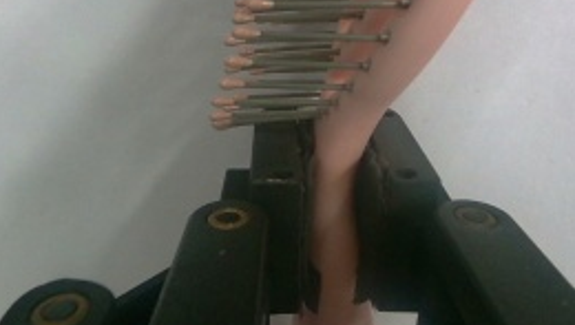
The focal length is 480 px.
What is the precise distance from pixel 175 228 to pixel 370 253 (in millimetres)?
57

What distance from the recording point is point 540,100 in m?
0.122

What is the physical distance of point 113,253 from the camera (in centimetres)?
12.1

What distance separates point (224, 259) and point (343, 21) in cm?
4.3

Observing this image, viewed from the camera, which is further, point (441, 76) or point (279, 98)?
point (441, 76)

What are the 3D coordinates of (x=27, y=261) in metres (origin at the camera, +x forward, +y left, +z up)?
(0.121, 0.065, -0.025)

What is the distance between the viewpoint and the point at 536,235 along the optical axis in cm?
12.2

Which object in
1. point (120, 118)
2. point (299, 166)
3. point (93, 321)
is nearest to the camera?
point (93, 321)

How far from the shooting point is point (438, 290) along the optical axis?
7.2cm

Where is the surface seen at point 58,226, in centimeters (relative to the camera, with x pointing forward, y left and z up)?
(12.1, 5.8, -1.6)

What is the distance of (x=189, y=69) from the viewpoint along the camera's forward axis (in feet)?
0.394

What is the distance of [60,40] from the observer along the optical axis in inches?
4.70

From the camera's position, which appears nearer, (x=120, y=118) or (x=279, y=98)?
(x=279, y=98)

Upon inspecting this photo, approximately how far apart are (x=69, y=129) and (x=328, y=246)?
74 millimetres

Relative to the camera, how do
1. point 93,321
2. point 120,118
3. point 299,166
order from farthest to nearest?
point 120,118 → point 299,166 → point 93,321

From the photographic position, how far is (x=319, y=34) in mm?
79

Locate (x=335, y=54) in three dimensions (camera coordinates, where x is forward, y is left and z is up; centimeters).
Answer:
(8.1, -0.8, 1.9)

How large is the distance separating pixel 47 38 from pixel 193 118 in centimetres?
4.3

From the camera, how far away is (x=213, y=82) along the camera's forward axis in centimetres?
12.0

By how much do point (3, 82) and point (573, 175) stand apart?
5.77 inches

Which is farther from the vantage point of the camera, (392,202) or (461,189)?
(461,189)

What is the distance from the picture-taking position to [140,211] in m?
0.121
